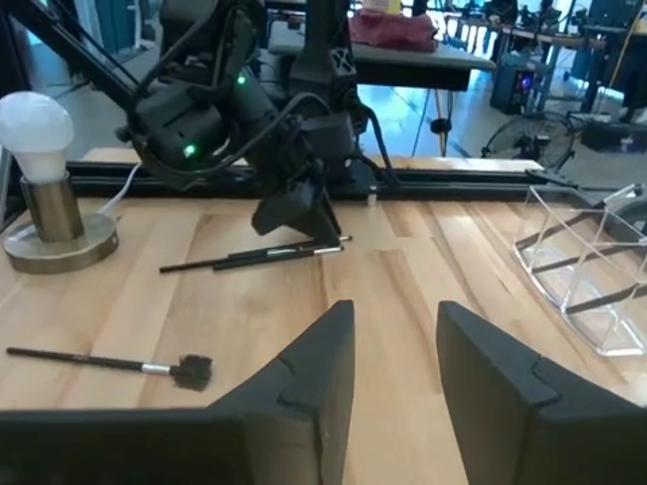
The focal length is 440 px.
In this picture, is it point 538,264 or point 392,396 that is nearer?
point 392,396

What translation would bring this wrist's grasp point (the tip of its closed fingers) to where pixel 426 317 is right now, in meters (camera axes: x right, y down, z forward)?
(0.074, 0.048, 0.281)

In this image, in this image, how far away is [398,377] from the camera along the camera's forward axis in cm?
32.7

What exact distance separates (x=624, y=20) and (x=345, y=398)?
4.710 metres

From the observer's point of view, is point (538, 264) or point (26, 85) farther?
point (26, 85)

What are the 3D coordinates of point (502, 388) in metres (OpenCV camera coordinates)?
(0.029, 0.024, 0.068)

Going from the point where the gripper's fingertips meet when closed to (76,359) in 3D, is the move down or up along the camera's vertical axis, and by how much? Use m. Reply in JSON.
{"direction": "down", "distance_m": 0.066}

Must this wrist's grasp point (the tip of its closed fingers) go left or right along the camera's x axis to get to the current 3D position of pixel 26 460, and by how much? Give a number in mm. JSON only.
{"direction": "left", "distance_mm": 43}

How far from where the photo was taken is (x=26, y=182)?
0.413 meters

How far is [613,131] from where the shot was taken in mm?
3612

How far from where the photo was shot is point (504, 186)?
0.627 meters

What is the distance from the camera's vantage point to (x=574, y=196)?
1.955 feet

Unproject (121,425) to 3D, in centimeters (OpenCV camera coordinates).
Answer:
(-1.6, 1.4, 3.5)

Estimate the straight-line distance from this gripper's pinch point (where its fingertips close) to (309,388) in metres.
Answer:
0.050

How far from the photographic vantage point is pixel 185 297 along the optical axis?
402mm

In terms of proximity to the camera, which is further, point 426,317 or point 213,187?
point 213,187

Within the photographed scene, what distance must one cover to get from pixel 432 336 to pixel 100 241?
0.330m

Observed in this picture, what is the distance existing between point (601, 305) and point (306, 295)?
26.5cm

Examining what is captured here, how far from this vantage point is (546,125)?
2.765 meters

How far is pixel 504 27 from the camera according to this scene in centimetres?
405.4

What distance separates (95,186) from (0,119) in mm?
183

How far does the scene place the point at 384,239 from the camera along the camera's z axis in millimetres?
507

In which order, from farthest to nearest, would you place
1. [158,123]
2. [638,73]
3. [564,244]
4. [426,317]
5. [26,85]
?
[638,73] > [26,85] > [564,244] > [426,317] > [158,123]

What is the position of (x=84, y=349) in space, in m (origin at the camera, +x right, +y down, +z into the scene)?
(-0.180, 0.081, 0.343)

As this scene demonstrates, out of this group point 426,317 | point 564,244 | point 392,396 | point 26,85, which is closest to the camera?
point 392,396

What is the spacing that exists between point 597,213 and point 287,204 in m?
0.314

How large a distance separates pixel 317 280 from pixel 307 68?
0.819 feet
